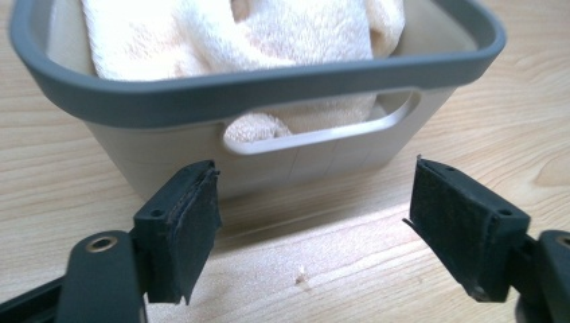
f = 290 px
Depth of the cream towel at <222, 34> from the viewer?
12.3 cm.

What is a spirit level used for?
Checking whether a surface is level

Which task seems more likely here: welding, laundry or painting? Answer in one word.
Laundry

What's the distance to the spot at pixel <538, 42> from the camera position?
34.1 cm.

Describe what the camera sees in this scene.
A pale plastic bin with a grey rim sits on a light wood-grain surface, with soft whitish cloth inside it. Two dark gripper fingers reach in from the bottom corners of the view, on either side of the area in front of the bin.

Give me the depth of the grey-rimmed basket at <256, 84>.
9.0 cm.

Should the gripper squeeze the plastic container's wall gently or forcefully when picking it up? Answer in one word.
Gently

